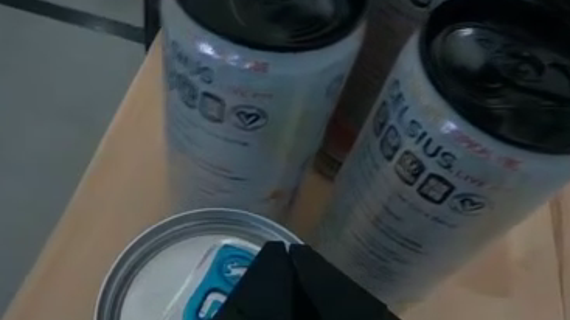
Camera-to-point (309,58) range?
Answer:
Roughly 12 centimetres from the viewpoint.
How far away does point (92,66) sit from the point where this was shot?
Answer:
151 centimetres.
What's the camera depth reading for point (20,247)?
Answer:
About 118 centimetres from the camera.
